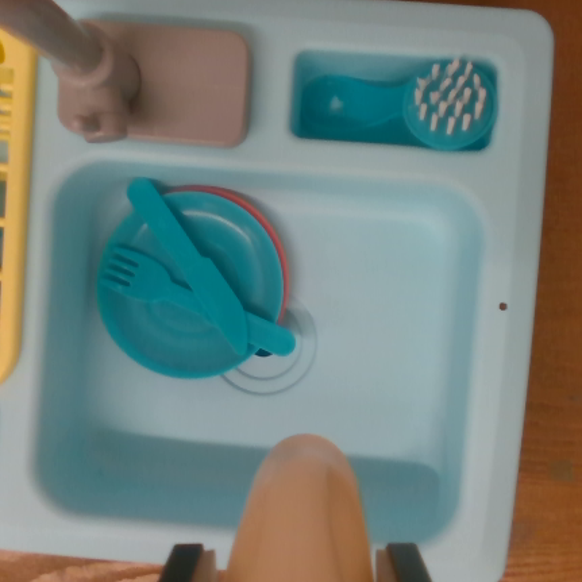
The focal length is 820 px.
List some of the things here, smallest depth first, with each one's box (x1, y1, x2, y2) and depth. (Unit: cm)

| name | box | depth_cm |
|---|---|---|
| teal scrub brush | [301, 58, 496, 151] | 36.7 |
| teal toy knife | [127, 178, 248, 355] | 42.5 |
| teal toy fork | [101, 246, 296, 356] | 43.4 |
| teal toy plate | [97, 192, 284, 378] | 43.6 |

